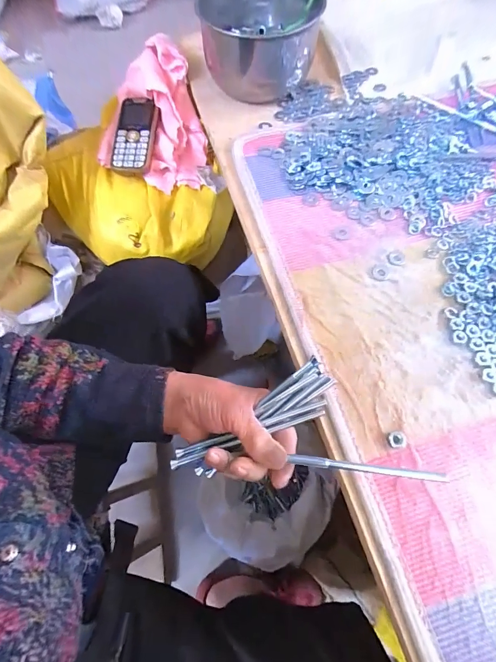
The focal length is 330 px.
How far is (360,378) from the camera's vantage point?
321 millimetres

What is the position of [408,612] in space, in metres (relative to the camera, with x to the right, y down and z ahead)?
(0.121, 0.212, 0.250)

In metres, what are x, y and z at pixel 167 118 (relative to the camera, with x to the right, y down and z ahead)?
(-0.116, -0.307, 0.480)

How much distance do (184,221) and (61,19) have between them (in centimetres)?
137.9

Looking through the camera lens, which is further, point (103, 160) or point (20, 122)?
point (103, 160)

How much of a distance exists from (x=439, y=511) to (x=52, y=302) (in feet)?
2.056

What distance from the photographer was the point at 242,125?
18.44 inches

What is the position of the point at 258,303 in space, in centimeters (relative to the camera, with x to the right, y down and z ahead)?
(2.0, -5.4, 64.1)

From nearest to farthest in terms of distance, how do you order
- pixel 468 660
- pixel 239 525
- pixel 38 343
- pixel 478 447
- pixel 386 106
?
pixel 468 660 → pixel 478 447 → pixel 38 343 → pixel 386 106 → pixel 239 525

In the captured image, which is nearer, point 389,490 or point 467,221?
point 389,490

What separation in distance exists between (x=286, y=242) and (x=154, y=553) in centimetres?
64.2

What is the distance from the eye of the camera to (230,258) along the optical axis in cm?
80.6

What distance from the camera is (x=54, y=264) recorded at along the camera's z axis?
0.574m

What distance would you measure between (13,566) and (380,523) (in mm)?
271

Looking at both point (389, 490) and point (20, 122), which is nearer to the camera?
point (389, 490)

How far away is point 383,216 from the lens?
40.2 centimetres

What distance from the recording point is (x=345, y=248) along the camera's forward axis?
38.3 centimetres

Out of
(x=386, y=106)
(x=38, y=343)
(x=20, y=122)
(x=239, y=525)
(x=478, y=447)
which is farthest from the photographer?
(x=239, y=525)

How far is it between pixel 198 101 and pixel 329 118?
0.617 ft

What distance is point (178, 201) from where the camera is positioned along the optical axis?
506mm

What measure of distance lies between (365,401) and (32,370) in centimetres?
32.1

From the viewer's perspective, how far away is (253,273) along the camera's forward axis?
0.581m

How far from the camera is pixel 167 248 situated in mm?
494
